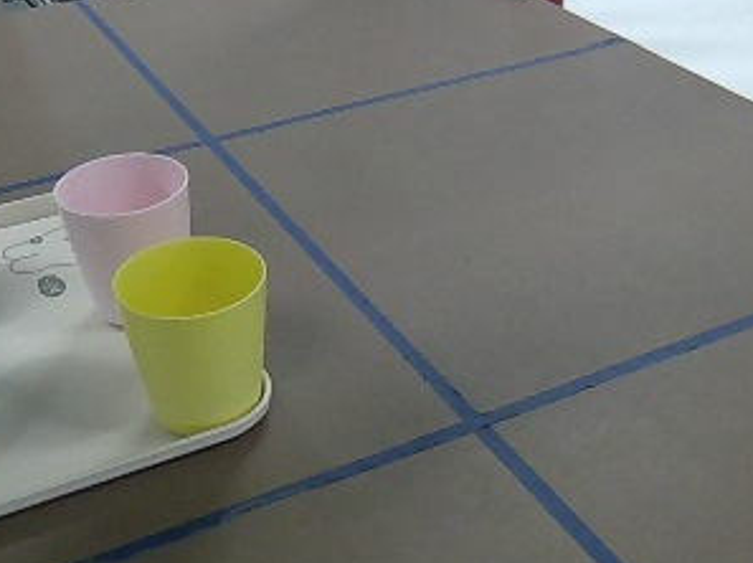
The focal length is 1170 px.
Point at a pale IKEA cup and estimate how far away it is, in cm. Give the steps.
Pixel: (122, 201)
Edge pixels: (74, 253), (189, 212)
Apparent size = √((189 - 74)² + (253 - 212)²) = 122 px
Real size ≈ 6.9 cm
Distance = focal length · real size / apparent size = 1170 · 6.9 / 122 = 66.2 cm
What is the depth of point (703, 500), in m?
0.555
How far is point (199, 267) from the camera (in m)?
0.616
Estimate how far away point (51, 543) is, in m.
0.550
